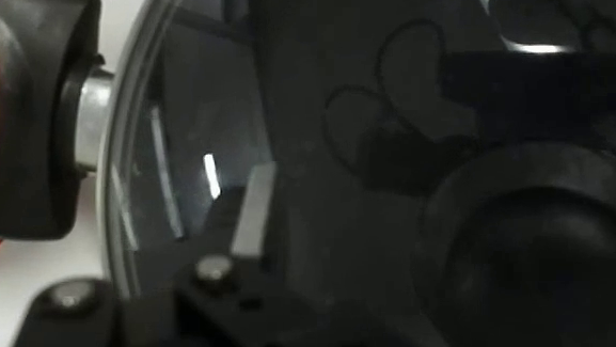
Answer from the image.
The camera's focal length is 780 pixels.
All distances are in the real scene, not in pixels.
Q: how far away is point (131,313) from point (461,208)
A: It's about 3.4in.
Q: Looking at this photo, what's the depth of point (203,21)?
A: Point (203,21) sits about 8.9in away.
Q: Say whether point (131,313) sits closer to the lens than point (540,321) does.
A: Yes
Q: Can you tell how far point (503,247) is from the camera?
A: Maybe 6.6in.
